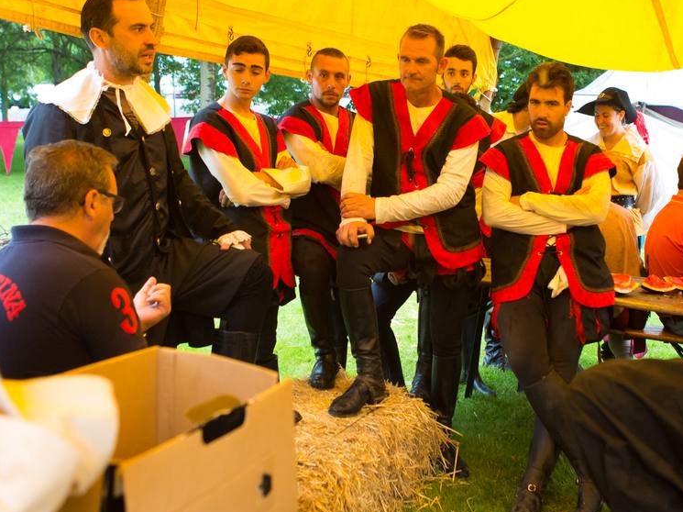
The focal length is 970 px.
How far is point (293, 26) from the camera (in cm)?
545.8
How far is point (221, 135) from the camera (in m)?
4.217
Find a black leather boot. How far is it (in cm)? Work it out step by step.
Position in the image: (361, 351)
Opposite edges: (360, 411), (361, 287)
Span in pixels = √((361 − 360)² + (411 − 287)²) = 124 px
True span ≈ 51.4 cm
Distance = focal length × true span ÷ span in pixels = 970 × 51.4 ÷ 124 = 402.1 cm
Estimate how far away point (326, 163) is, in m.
4.442
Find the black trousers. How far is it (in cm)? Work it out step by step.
Position in the image: (542, 328)
Opposite edges: (540, 378), (547, 251)
Span in pixels = √((547 − 540)² + (378 − 251)²) = 127 px
True span ≈ 49.7 cm
Distance = focal length × true span ÷ span in pixels = 970 × 49.7 ÷ 127 = 379.6 cm
